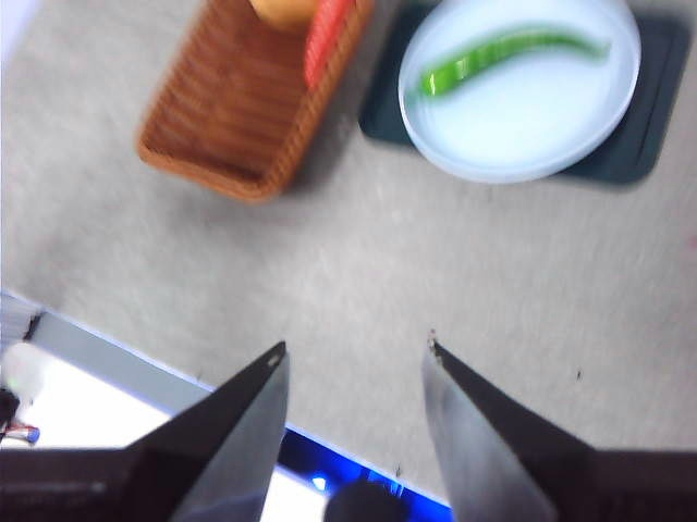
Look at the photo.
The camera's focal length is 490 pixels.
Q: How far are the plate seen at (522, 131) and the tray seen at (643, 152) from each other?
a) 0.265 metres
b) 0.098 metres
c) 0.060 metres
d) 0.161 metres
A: b
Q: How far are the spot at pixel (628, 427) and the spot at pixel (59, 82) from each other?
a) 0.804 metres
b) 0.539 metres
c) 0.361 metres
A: a
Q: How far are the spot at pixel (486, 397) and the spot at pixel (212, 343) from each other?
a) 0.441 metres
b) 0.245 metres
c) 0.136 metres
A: a
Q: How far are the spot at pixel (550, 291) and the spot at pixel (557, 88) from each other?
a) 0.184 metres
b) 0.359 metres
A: a
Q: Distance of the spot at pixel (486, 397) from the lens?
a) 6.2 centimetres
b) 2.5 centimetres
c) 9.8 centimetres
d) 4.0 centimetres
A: c
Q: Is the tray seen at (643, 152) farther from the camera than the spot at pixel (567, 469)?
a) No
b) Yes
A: b
